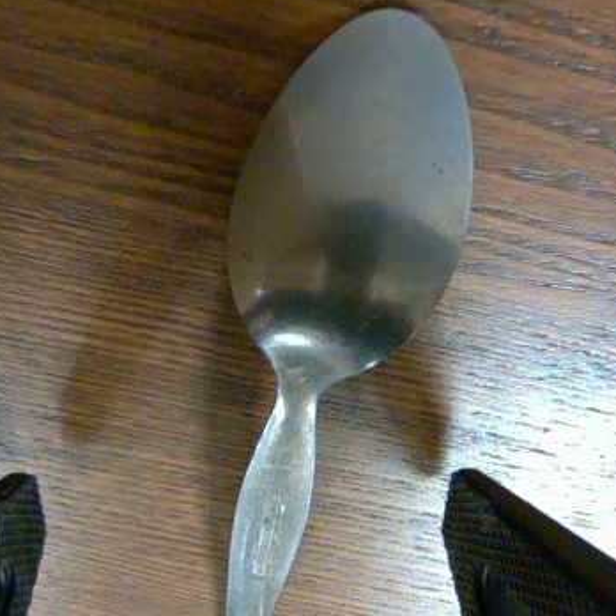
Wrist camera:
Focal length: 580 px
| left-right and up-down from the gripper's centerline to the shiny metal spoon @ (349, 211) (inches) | right by 1 and up by 2 |
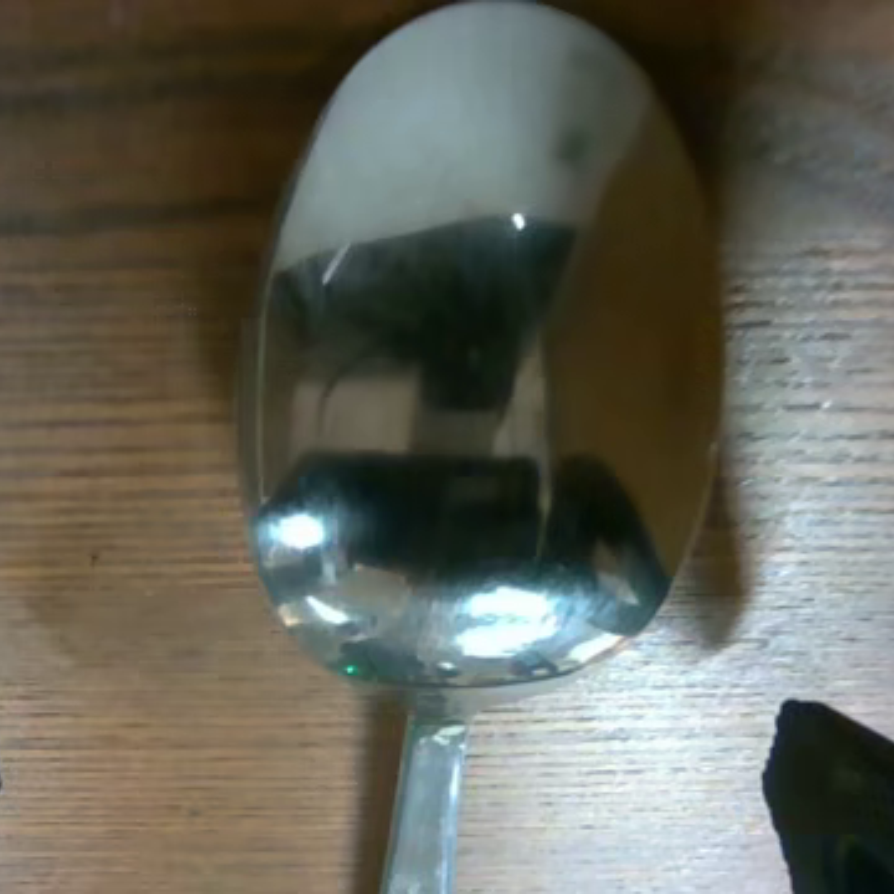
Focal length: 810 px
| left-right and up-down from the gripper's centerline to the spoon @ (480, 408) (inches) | right by 0 and up by 2 |
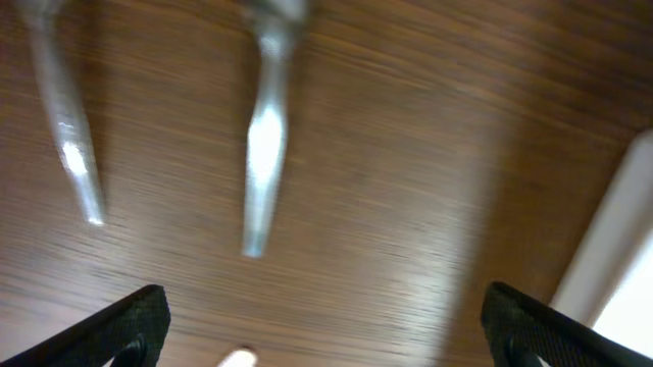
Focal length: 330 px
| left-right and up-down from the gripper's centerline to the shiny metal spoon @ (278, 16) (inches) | left by 1 and up by 3 |
